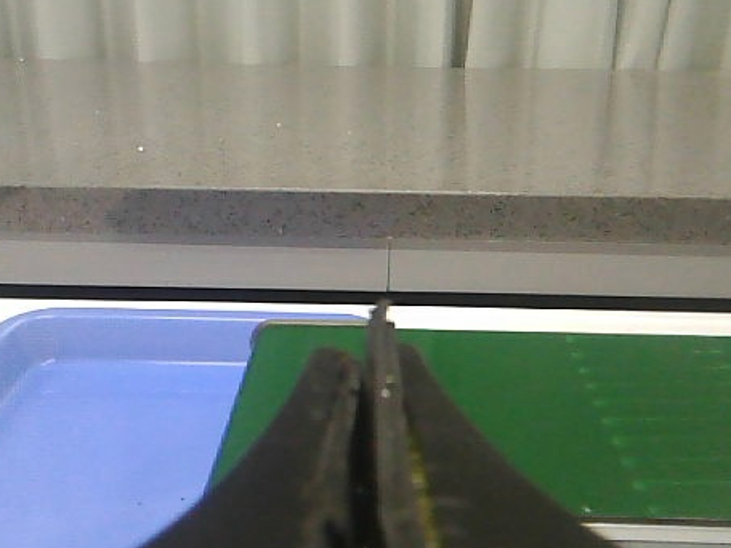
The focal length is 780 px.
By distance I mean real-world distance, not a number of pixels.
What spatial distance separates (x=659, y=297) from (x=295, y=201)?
11.78 inches

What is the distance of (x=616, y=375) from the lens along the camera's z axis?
400 mm

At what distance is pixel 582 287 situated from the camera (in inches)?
24.90

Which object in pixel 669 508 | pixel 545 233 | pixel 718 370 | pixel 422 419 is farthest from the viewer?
pixel 545 233

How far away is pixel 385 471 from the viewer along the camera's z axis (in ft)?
0.283

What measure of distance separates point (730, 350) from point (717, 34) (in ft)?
2.829

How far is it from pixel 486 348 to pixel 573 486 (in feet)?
0.378

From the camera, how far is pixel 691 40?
1.132m

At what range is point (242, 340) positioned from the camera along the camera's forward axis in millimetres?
536

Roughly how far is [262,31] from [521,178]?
2.107 ft

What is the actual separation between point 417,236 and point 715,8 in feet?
2.517

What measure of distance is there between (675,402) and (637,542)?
0.090 meters

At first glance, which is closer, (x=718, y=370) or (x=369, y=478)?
(x=369, y=478)

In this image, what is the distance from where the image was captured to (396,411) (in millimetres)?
95

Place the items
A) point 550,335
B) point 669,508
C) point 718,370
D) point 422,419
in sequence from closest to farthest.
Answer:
1. point 422,419
2. point 669,508
3. point 718,370
4. point 550,335

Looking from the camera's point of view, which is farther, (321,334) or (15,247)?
(15,247)

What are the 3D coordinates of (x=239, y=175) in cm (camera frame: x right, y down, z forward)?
(-10.2, -8.0, 63.1)

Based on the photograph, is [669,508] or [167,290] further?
[167,290]

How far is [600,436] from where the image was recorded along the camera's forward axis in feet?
1.159

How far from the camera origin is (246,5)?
111.4cm

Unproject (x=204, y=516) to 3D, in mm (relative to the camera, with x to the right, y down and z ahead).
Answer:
(-15, 22, 75)

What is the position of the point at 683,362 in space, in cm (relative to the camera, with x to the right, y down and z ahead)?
(16.4, 4.5, 41.2)

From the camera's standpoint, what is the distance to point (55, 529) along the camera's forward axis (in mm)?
394
